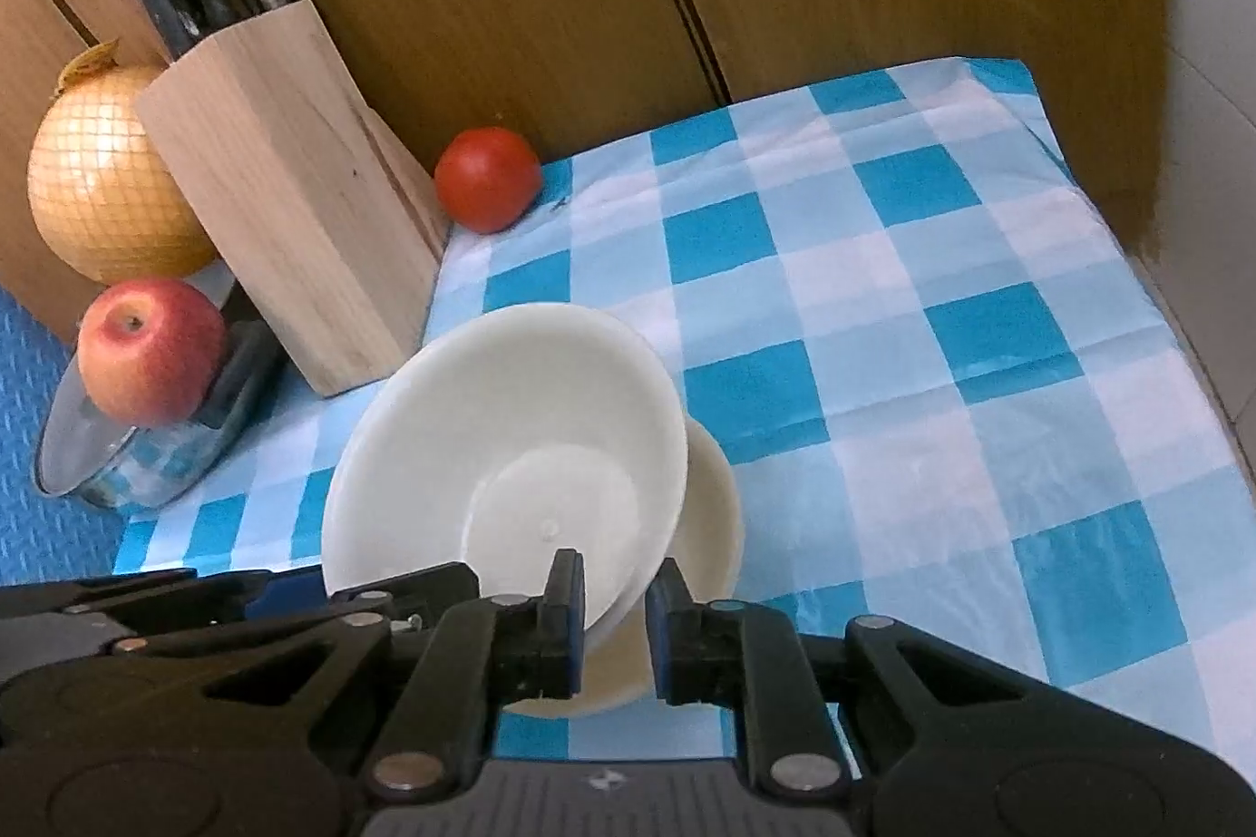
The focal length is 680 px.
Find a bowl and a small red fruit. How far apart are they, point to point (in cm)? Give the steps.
Bowl: pixel (526, 436), depth ~ 19.9 cm
Small red fruit: pixel (486, 175), depth ~ 39.0 cm
Gap across the image ~ 16.0 cm
Depth gap = 39.0 - 19.9 = 19.1 cm
Total distance = sqrt(gap across the image**2 + depth gap**2) = sqrt(16.0**2 + 19.1**2) = 24.9 cm
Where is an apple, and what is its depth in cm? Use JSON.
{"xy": [153, 338], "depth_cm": 27.4}
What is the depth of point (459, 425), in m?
0.197
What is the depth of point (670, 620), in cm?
10.4
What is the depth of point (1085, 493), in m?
0.197
